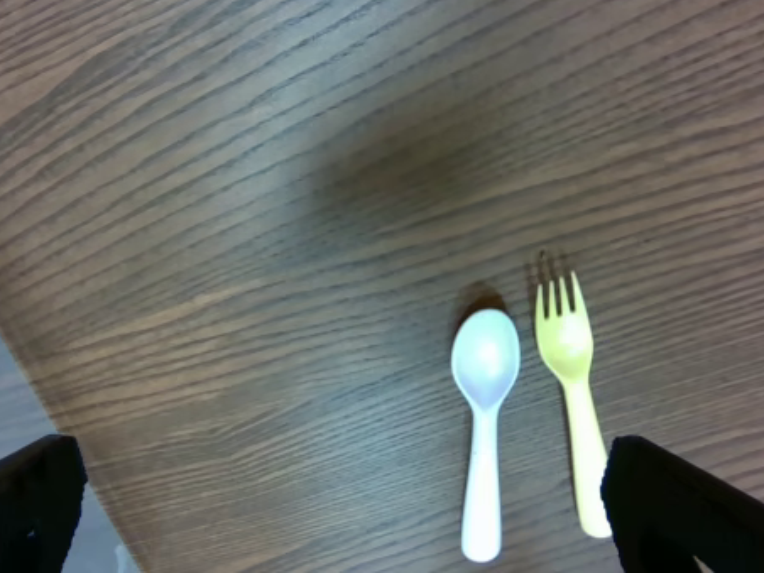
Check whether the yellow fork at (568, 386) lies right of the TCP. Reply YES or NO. YES.
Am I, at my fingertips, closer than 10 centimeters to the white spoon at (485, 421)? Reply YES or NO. NO.
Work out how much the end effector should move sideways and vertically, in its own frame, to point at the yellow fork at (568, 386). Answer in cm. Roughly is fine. right: 11 and down: 9
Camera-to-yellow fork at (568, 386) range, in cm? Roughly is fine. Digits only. 27
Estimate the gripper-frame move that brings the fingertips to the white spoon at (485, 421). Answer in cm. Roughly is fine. right: 7, down: 11 and forward: 15
